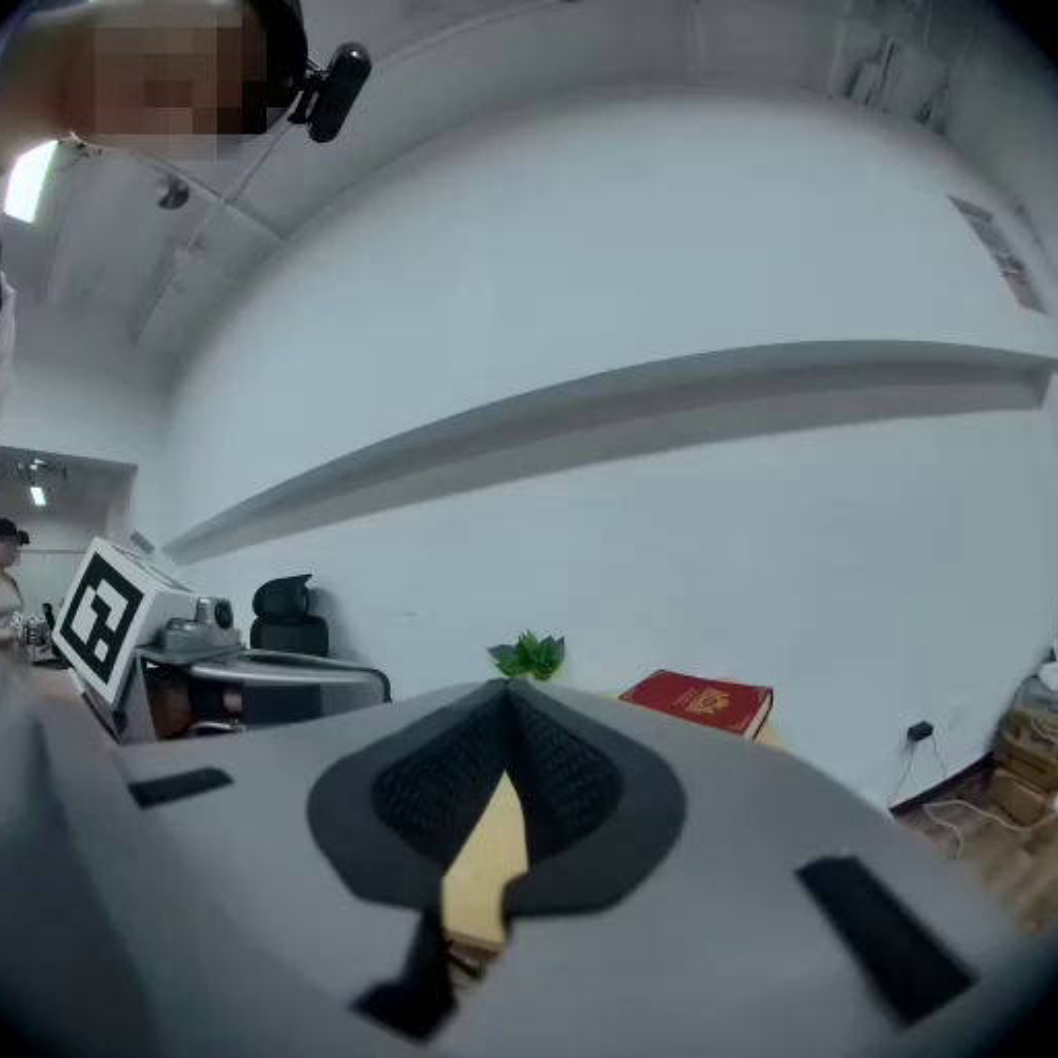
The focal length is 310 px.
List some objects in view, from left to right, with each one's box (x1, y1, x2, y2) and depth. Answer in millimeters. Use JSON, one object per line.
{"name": "black office chair", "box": [242, 574, 329, 723], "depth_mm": 979}
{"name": "green potted plant", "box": [488, 630, 564, 682], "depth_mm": 776}
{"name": "red book", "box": [620, 670, 773, 740], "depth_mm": 464}

